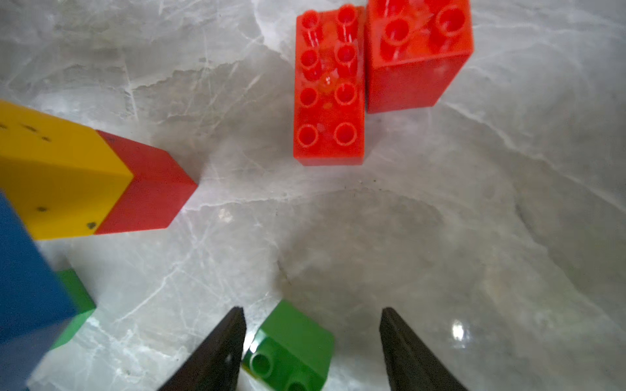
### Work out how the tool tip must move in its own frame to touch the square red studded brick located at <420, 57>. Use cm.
Right: 3.5 centimeters, up: 9.3 centimeters, forward: 2.2 centimeters

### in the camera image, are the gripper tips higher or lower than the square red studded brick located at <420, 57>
Lower

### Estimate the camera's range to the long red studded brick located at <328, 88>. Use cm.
~9.8 centimeters

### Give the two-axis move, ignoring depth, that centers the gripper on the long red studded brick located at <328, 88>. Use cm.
Right: 0.6 centimeters, up: 8.4 centimeters

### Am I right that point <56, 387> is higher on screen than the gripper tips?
No

